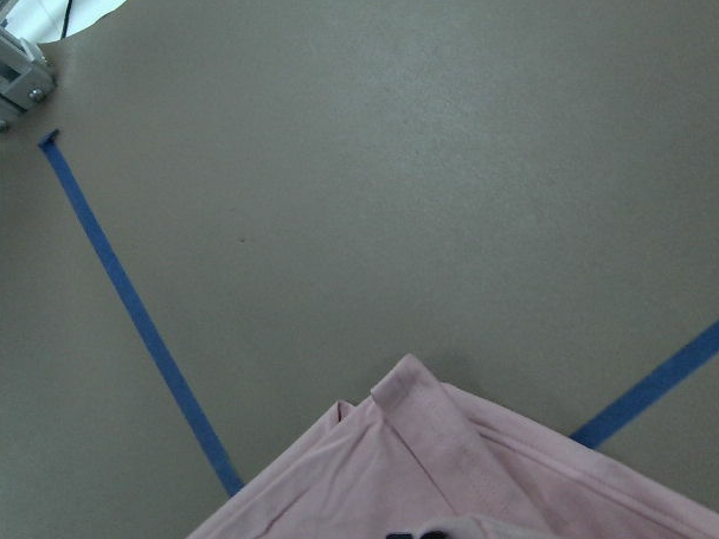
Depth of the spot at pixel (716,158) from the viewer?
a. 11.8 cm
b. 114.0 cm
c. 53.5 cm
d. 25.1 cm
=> d
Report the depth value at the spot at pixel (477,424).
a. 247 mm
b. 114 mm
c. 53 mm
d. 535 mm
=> a
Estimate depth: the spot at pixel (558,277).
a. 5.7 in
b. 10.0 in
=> b
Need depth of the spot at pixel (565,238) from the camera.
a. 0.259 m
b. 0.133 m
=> a
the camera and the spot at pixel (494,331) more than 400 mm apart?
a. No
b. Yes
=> a
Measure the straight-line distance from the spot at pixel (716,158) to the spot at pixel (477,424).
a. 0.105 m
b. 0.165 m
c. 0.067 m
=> b
